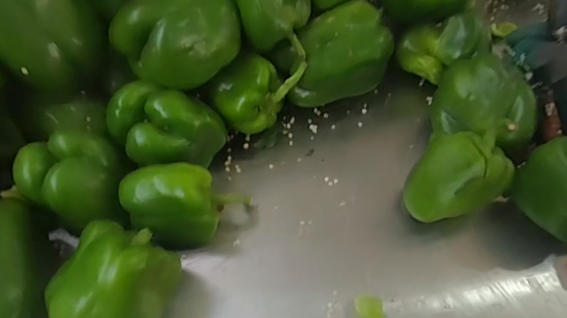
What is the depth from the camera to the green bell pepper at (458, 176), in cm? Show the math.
Edges: (407, 176), (513, 176)
Physical span across the line of sight ~ 9.4 cm
Span in the image = 513 - 407 = 106 px
Focal length ~ 390 px
Depth = focal length * physical span / span in the image = 390 * 9.4 / 106 = 34.6 cm
